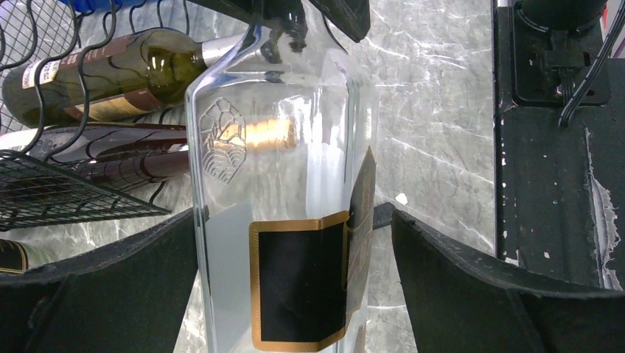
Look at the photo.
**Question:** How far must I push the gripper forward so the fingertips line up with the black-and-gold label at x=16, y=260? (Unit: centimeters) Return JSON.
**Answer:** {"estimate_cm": 3.5}

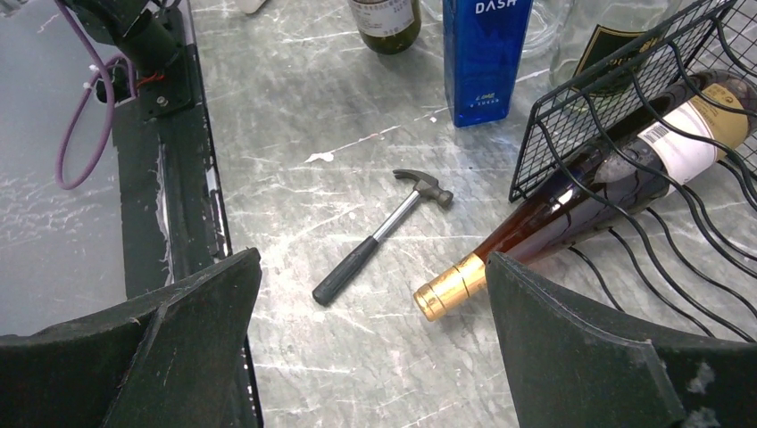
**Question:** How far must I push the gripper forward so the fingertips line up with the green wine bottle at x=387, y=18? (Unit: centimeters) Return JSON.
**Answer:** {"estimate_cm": 32.9}

